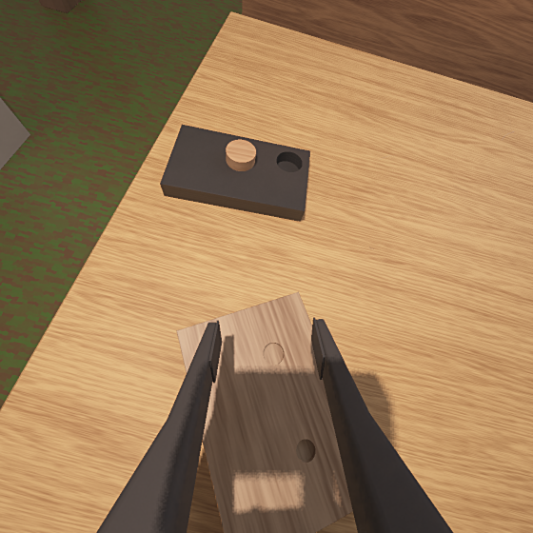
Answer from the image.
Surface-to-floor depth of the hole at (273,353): 0.4 cm
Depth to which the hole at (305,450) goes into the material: 0.4 cm
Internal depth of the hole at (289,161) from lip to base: 1.1 cm
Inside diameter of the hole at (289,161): 2.3 cm
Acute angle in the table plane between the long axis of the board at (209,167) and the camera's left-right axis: 8 deg
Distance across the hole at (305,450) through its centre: 1.1 cm
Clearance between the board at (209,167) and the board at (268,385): 6.6 cm
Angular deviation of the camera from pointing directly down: 24 deg
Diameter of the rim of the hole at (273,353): 1.4 cm
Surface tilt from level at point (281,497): 0 deg
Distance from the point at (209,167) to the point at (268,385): 17.0 cm
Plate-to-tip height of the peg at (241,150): 1.0 cm
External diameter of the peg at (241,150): 2.4 cm
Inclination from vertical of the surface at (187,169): 90 deg
